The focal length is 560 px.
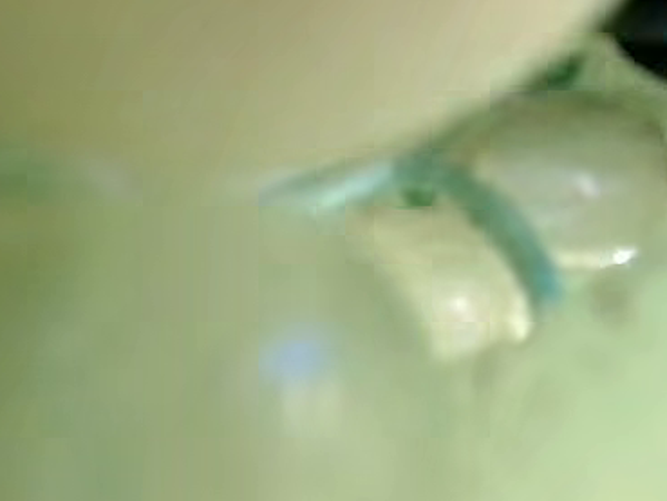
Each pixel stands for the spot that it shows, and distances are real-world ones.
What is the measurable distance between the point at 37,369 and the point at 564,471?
7.0 cm

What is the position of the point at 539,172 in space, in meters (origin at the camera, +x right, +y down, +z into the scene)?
(0.033, -0.013, 0.089)

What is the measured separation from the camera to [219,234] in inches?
3.19

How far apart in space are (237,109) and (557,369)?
6.0 cm

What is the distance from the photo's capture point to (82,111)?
0.215ft

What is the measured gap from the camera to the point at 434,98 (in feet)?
0.219

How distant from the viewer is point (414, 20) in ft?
0.195

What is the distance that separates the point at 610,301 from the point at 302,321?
49 mm

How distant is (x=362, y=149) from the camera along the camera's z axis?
0.071 m

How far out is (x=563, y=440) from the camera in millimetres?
78

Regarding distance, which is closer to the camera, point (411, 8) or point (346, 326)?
point (411, 8)

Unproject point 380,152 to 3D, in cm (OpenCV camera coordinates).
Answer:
(0.6, -1.3, 7.3)

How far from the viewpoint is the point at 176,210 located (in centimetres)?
7.8

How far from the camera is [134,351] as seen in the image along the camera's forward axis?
7.9 cm

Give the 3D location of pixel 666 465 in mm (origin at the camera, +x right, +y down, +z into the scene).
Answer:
(44, 28, 73)

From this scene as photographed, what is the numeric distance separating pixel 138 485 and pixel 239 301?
1.01 inches

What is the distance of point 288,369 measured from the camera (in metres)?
0.082

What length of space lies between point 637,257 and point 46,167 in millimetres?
87

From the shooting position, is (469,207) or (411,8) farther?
(469,207)

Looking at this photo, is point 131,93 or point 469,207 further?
point 469,207

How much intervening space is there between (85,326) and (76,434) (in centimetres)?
1.3
